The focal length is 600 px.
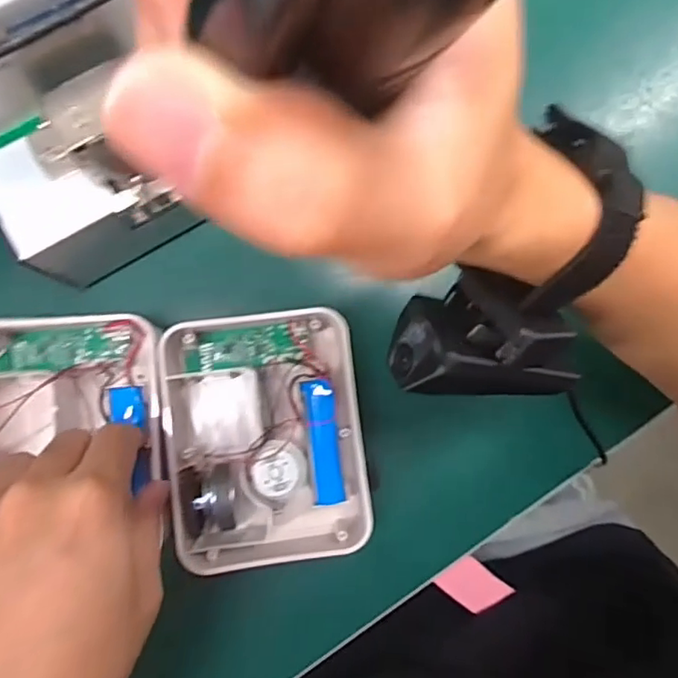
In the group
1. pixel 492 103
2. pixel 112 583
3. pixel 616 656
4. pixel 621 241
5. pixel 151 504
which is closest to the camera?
pixel 492 103

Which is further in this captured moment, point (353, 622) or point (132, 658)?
point (353, 622)

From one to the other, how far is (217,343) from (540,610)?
0.881 feet

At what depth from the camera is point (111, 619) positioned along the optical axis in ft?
0.72

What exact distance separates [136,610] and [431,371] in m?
0.15

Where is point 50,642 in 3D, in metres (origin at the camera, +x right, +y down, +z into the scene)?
(-0.099, 0.104, 0.204)

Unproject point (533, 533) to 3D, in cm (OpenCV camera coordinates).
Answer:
(14.0, 14.0, 43.1)

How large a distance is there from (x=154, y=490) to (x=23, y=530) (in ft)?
0.26

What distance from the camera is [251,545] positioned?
320 millimetres

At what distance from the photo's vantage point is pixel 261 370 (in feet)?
1.10

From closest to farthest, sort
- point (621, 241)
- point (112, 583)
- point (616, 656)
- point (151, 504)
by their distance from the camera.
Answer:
1. point (621, 241)
2. point (112, 583)
3. point (151, 504)
4. point (616, 656)

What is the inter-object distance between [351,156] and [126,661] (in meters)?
0.22

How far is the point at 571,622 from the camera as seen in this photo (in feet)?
1.21

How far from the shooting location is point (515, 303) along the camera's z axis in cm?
19.9

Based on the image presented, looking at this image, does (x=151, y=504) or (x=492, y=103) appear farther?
(x=151, y=504)

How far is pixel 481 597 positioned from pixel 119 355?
0.29 metres

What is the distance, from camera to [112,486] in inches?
9.13

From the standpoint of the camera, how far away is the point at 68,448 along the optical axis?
25.4cm

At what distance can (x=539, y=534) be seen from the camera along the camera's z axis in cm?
43.1

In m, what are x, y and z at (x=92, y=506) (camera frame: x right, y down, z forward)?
(-0.093, 0.063, 0.225)

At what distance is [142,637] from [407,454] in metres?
0.18

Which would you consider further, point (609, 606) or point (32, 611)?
point (609, 606)

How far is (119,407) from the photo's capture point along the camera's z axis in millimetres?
320
